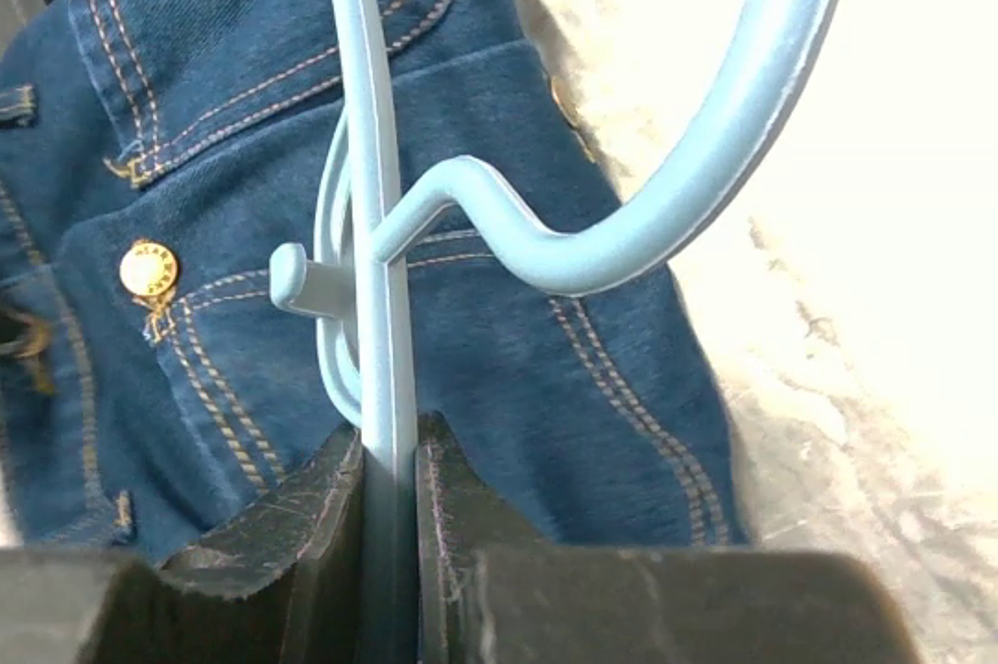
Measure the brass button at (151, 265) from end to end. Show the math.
Real size ≈ 1.8 cm
Edges: (133, 294), (163, 248)
Size in the image = √((163 - 133)² + (294 - 248)²) = 55 px
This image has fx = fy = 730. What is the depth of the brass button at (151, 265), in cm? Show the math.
Depth = focal length · real size / size in the image = 730 · 1.8 / 55 = 23.9 cm
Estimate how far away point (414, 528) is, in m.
0.12
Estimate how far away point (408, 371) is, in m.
0.12
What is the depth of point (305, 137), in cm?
21.2
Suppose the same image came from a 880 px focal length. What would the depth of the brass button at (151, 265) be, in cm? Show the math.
Depth = focal length · real size / size in the image = 880 · 1.8 / 55 = 28.8 cm
